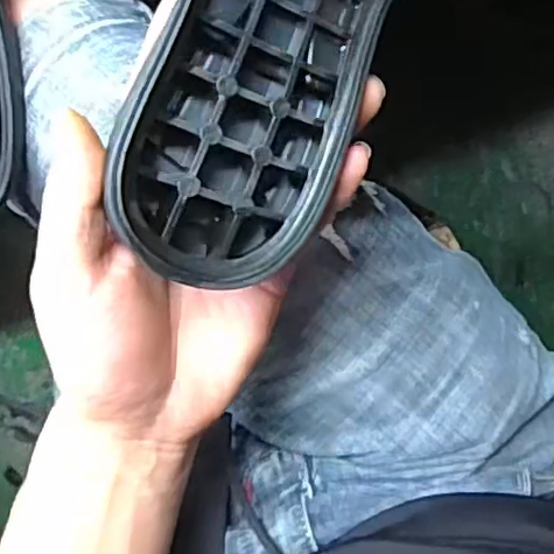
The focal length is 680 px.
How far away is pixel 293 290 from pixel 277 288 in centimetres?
7.5

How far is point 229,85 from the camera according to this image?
0.240 meters

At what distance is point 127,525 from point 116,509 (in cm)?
1.1

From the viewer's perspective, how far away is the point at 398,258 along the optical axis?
0.393 meters

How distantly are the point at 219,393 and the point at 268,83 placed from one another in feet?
0.427

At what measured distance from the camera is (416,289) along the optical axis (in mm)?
389

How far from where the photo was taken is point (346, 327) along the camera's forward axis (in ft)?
1.249

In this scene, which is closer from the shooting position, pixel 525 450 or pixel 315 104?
pixel 315 104

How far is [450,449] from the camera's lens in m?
0.401

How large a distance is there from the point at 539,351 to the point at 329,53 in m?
0.263

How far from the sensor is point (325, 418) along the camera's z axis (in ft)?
1.332

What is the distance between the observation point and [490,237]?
106.7 cm

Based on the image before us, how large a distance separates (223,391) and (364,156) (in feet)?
0.375

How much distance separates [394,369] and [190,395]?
0.141m

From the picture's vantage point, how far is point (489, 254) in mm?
1074

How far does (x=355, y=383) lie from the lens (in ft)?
1.297

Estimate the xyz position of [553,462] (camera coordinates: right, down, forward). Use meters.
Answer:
(0.176, 0.114, 0.437)

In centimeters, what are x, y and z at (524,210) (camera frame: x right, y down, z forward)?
(40.7, -10.9, 106.6)

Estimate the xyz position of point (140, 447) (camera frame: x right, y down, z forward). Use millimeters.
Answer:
(-53, 65, 300)
